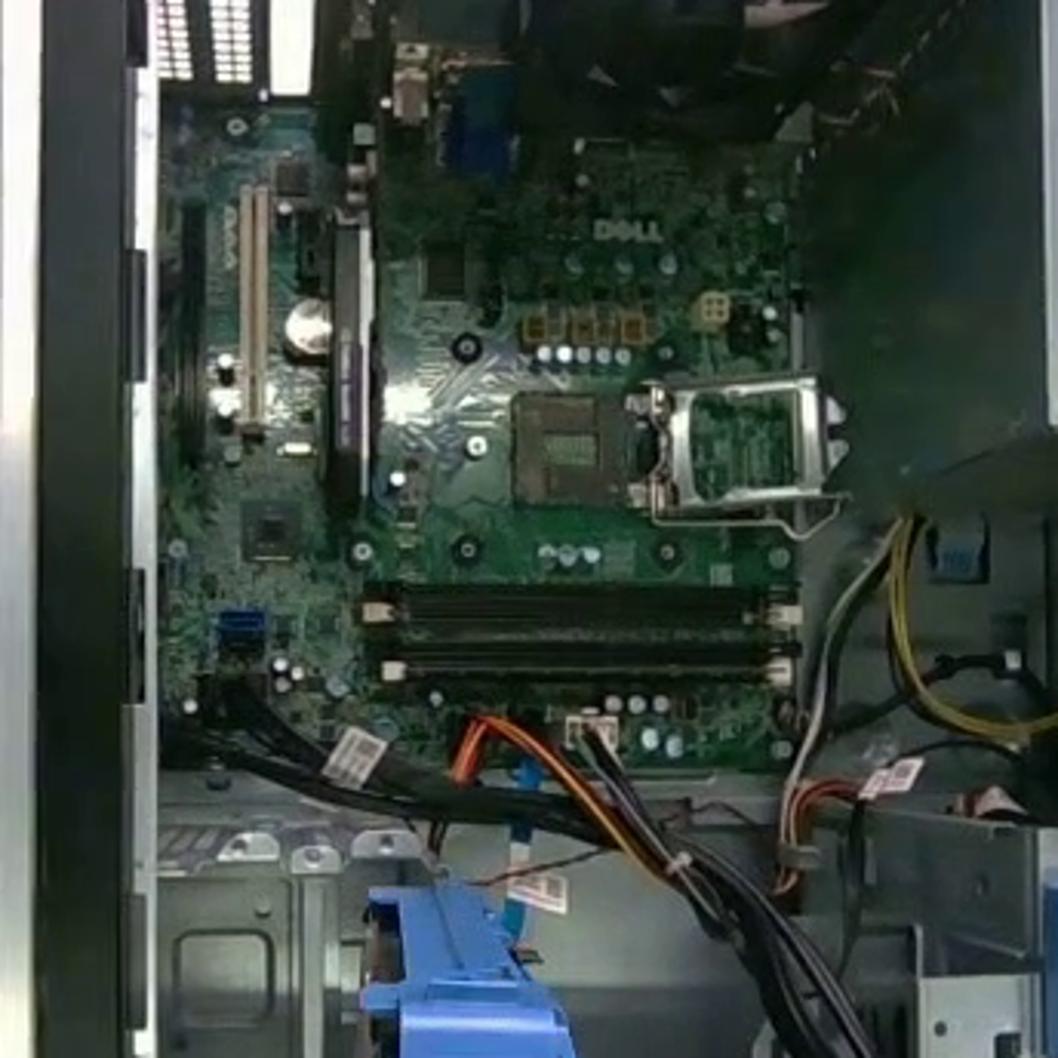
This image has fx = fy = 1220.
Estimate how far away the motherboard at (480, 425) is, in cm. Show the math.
Real span: about 21.2 cm
Endpoints: (472, 709), (490, 122)
Span in the image = sqrt((490 - 472)^2 + (709 - 122)^2) = 587 px
Distance from the camera = focal length * real span / span in the image = 1220 * 21.2 / 587 = 44.1 cm
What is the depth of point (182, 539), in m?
0.44
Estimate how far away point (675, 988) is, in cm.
47.1
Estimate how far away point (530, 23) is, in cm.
36.5
